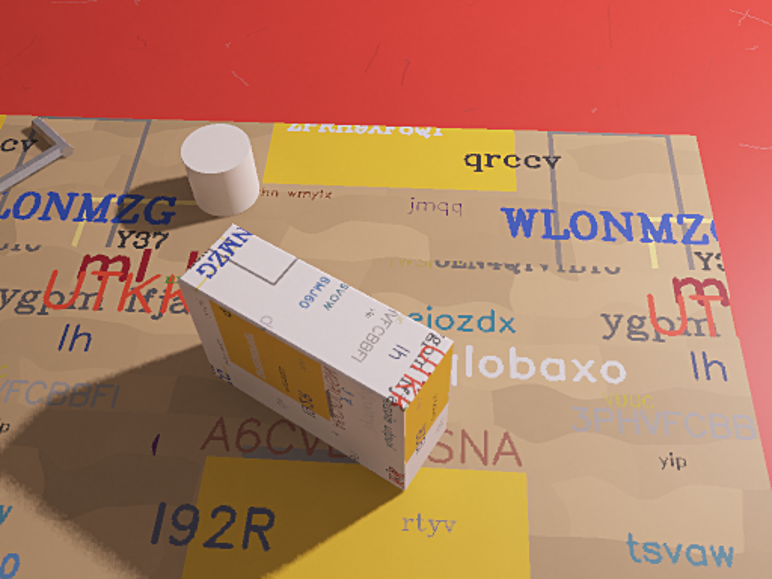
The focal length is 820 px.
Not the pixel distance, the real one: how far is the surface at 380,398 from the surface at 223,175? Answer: Roughly 13.3 cm.
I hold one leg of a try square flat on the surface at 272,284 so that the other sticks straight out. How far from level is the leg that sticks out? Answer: Roughly 90°.
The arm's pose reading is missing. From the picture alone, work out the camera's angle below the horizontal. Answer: Roughly 55°.
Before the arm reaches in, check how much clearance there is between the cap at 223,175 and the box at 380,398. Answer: Roughly 5.4 cm.
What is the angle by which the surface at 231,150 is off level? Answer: Roughly 0°.
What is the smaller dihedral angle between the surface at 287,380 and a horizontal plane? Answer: Roughly 90°.
